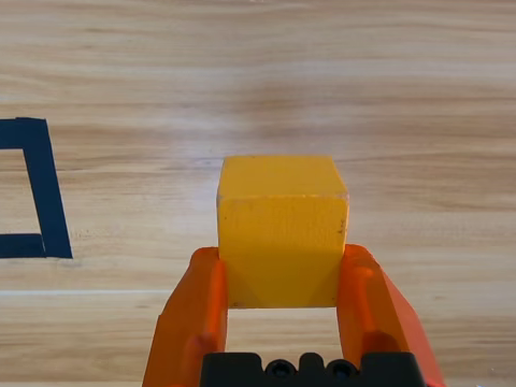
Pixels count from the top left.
The yellow cube appears at a camera distance of 0.125 m.
The true width of the yellow cube is 0.039 m.
